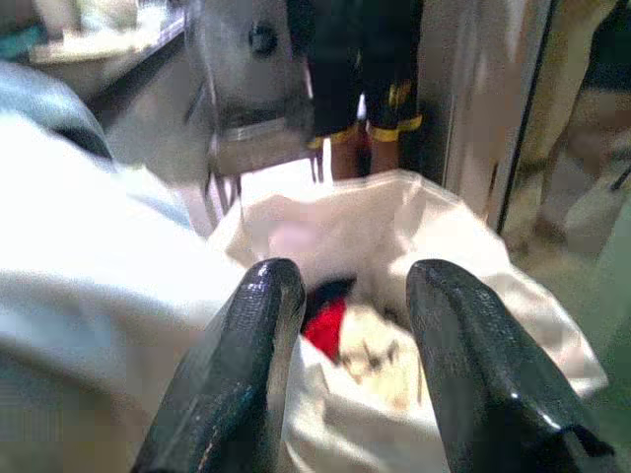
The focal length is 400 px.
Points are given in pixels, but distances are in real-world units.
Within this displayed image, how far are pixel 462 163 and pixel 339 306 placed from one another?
71.1cm

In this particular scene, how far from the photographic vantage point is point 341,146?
4.020ft

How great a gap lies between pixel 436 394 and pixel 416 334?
0.059ft

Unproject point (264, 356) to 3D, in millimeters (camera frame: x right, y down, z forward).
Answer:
(-8, 18, 63)

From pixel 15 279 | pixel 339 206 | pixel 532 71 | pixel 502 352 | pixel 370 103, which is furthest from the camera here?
pixel 370 103

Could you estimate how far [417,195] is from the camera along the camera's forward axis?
0.572 metres

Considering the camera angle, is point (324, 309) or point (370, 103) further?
point (370, 103)

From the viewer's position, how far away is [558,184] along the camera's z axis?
3.051 feet

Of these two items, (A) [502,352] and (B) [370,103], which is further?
(B) [370,103]

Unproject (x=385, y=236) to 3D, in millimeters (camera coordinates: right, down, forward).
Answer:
(107, -8, 631)

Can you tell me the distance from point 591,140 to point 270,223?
0.743 metres

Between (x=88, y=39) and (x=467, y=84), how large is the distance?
1.000m

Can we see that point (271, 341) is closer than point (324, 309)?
Yes

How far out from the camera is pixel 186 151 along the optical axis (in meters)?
0.992

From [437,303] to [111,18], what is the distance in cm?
133.9

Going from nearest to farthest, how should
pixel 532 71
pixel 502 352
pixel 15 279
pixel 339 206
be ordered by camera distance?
pixel 502 352
pixel 15 279
pixel 339 206
pixel 532 71

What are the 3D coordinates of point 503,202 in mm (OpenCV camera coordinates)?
(503, -105, 1079)

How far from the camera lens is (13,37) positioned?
1.001 meters

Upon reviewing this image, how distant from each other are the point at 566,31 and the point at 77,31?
1226mm

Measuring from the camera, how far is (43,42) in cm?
103.1

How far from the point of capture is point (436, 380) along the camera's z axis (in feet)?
0.270

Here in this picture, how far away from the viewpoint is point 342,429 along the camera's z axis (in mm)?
347

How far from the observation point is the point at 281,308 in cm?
7.6
